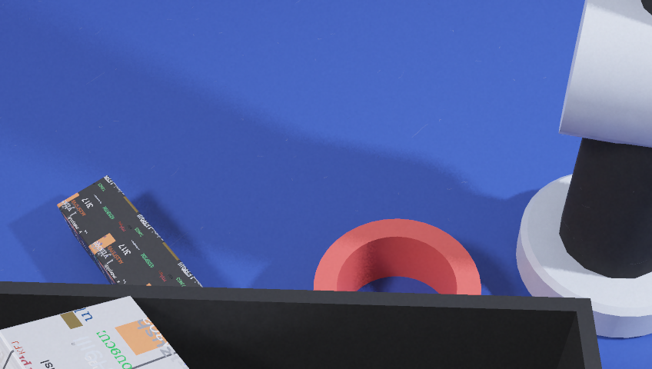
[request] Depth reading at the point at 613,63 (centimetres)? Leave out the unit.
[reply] 36.0
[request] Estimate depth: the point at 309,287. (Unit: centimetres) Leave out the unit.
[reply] 54.1
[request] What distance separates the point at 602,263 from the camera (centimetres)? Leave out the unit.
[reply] 48.0
